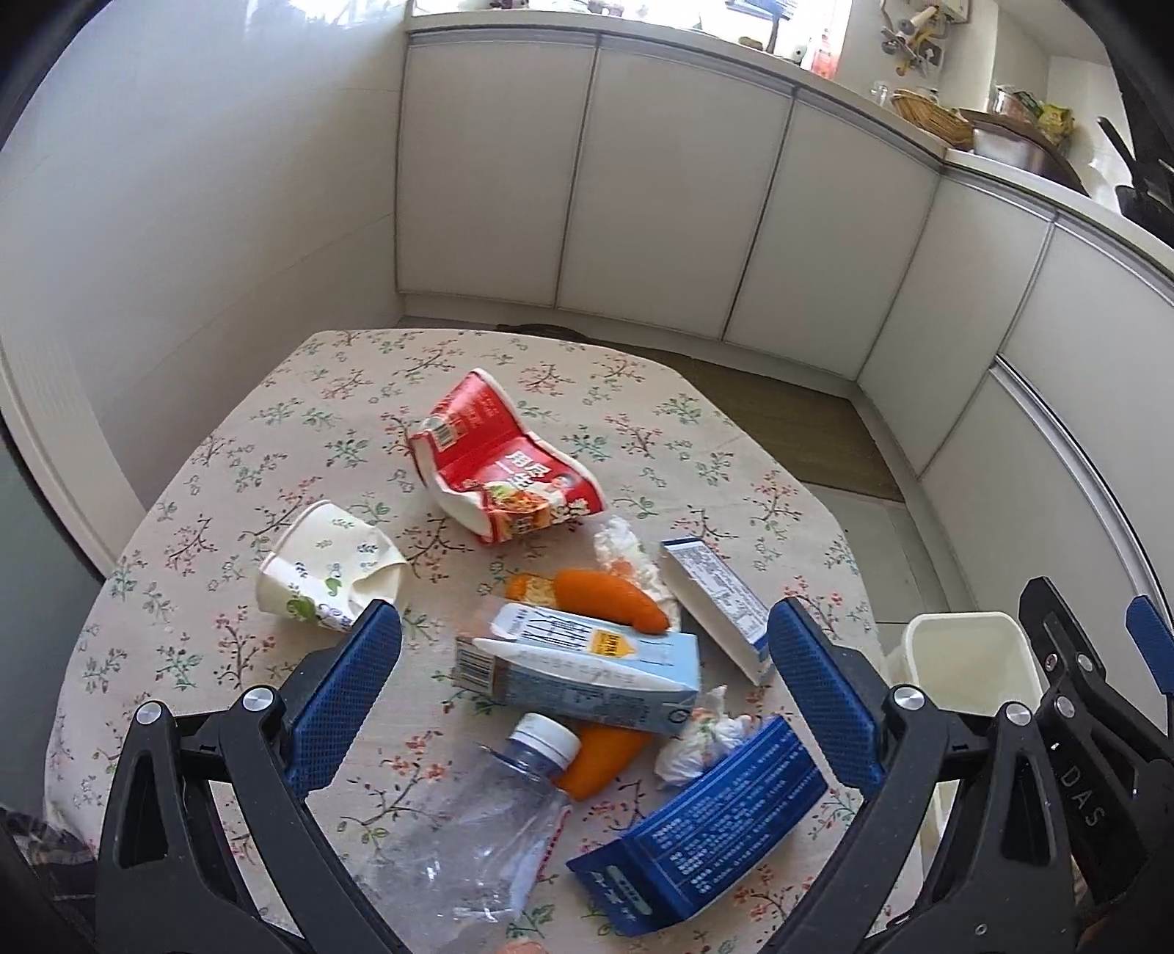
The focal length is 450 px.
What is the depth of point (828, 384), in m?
1.079
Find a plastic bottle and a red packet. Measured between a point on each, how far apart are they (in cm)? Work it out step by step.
Plastic bottle: pixel (478, 839), depth ≈ 16.3 cm
Red packet: pixel (491, 472), depth ≈ 30.6 cm
Offset across the image ≈ 18.0 cm
Depth offset = 30.6 − 16.3 = 14.3 cm
Total distance = √(offset across the image² + depth offset²) = √(18.0² + 14.3²) = 23.0 cm
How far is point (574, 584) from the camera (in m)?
0.262
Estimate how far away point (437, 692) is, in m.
0.224
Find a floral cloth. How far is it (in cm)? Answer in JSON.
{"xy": [315, 442], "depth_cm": 33.4}
